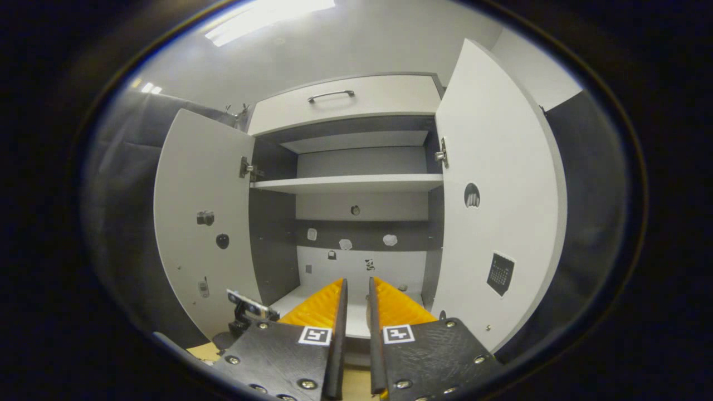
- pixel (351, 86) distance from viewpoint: 35cm
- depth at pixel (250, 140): 39cm
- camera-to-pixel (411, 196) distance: 61cm
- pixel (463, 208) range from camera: 23cm
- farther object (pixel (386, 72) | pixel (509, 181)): Pixel (386, 72)
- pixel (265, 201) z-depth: 49cm
